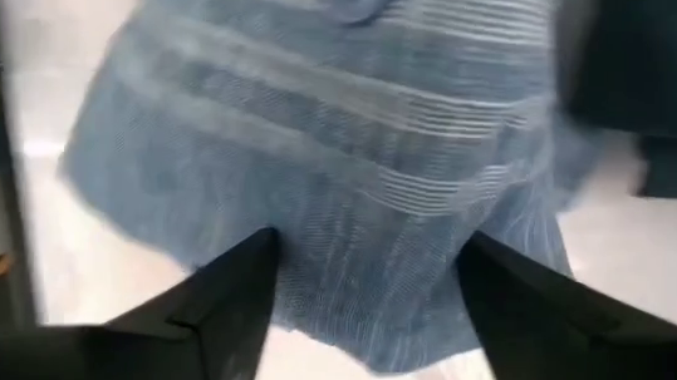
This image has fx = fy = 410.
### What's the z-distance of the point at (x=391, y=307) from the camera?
Depth: 0.102 m.

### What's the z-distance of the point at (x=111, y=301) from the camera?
Depth: 0.305 m.

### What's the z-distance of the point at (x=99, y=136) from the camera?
Depth: 0.143 m.

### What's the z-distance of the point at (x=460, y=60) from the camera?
Depth: 0.092 m.

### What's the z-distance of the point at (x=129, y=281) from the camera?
Depth: 0.302 m.

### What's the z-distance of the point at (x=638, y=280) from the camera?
Depth: 0.295 m.

